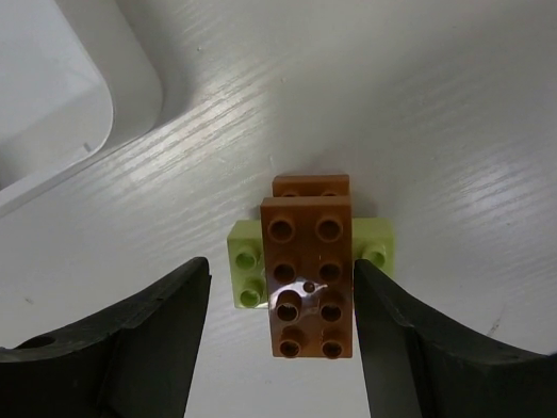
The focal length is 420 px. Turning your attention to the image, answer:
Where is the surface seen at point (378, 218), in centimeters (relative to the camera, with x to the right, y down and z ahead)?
(4.3, 0.4, 17.9)

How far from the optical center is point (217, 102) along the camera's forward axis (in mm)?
171

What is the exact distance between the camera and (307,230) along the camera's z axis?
0.465ft

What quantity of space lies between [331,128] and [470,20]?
0.208ft

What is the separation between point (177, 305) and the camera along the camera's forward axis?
0.369 feet

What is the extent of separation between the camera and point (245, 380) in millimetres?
219

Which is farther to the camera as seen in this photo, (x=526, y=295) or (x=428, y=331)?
(x=526, y=295)

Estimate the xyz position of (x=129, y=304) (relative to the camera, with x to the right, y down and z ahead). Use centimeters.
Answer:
(-3.5, 2.3, 10.0)

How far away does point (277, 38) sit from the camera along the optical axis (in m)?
0.160

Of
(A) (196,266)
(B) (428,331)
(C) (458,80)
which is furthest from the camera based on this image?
(C) (458,80)

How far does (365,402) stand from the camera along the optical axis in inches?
8.44

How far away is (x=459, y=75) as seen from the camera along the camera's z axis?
0.156 m

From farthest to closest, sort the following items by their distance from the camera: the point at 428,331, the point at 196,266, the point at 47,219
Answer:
the point at 47,219
the point at 196,266
the point at 428,331

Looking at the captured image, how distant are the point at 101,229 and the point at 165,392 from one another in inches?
4.57

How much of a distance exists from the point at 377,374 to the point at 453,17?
0.127 m

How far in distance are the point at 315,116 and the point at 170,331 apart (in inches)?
3.97

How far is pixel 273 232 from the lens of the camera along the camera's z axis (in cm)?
14.2

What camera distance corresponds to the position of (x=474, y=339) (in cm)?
7.6

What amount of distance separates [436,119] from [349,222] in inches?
2.33

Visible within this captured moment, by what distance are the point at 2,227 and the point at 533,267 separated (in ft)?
0.810

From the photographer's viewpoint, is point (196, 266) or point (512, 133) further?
point (512, 133)

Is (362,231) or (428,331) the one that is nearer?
(428,331)

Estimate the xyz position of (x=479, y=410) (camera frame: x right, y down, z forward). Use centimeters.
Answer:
(2.5, 2.5, 5.0)
